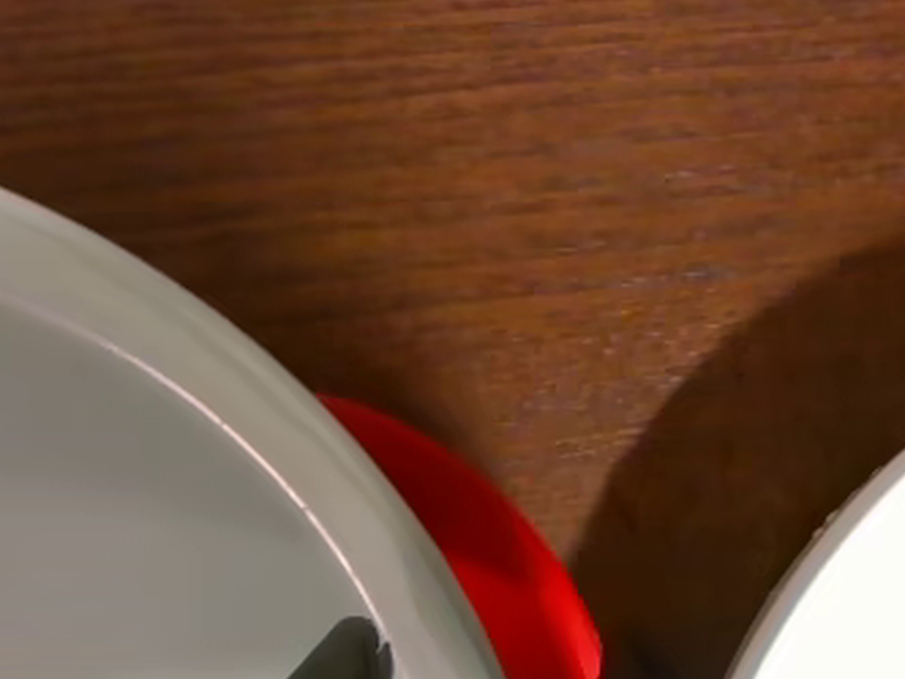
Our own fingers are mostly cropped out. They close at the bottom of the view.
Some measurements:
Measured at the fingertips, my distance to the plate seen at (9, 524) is 0.064m.
